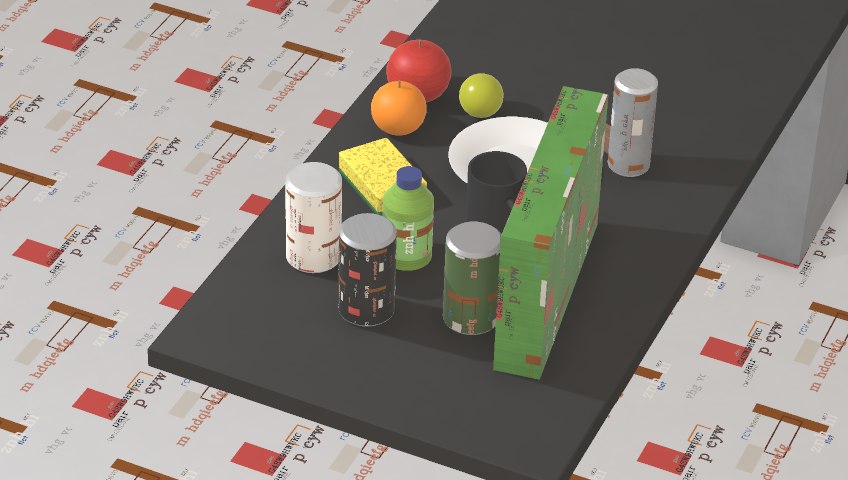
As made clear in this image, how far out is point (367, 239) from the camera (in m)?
3.109

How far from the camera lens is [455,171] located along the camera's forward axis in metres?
3.381

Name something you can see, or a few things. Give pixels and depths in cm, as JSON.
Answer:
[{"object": "ball", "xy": [481, 95], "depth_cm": 346.6}, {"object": "can", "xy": [632, 122], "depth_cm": 335.8}]

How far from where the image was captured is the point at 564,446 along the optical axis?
3.028 meters

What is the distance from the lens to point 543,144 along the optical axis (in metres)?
3.133

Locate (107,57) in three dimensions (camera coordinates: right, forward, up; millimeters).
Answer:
(-594, 5134, 343)

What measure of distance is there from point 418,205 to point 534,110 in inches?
14.48

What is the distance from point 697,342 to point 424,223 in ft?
4.612

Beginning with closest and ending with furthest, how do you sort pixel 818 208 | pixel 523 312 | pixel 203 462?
pixel 523 312
pixel 203 462
pixel 818 208

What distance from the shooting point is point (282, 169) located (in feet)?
16.005

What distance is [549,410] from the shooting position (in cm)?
307.3

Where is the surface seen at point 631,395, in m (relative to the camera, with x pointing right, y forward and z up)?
(0.336, 4.433, -0.252)

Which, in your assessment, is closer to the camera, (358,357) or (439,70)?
(358,357)

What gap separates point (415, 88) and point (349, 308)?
0.401 metres

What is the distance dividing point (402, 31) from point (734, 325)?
1.016m

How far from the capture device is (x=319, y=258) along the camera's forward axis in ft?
10.606

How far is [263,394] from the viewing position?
3.099 metres

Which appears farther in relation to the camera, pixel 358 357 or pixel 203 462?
pixel 203 462
